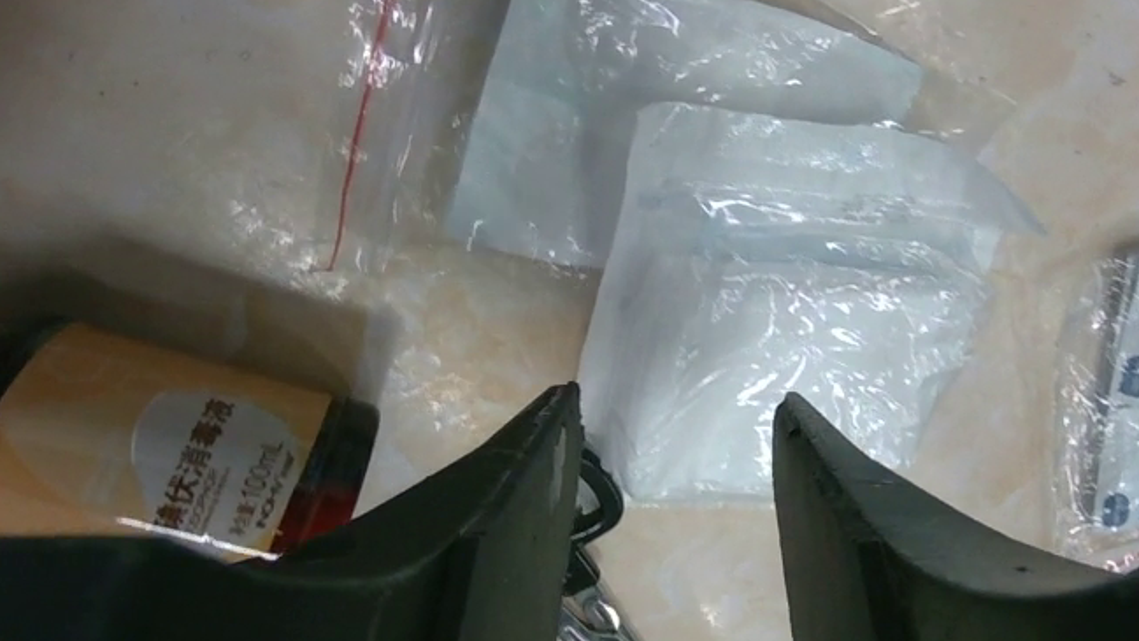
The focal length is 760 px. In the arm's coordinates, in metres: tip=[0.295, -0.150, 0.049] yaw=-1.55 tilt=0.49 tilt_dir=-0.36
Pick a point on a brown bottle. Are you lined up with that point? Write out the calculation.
Brown bottle: at (92, 432)
Going straight down, the gripper lands at: (651, 360)
Error right in the image ≈ -0.101 m
Error up in the image ≈ 0.008 m, ignoring height (the point only appears below the landing spot because of the viewpoint)
Image right, in the arm's axes = (cos(yaw), sin(yaw)) = (cos(-1.55), sin(-1.55)) = (0.021, -1.000)
Image up, in the arm's axes = (-sin(yaw), cos(yaw)) = (1.000, 0.021)
Move = error right × image right + error up × image up = -0.101 × (0.021, -1.000) + 0.008 × (1.000, 0.021) = (0.006, 0.101) m
Goal = tip + move = (0.295, -0.150) + (0.006, 0.101) = (0.301, -0.049) m
Distance to move = √(0.006² + 0.101²) = 0.101 m
Lined up (within 0.02 m)? 0.101 ≥ 0.02, so no
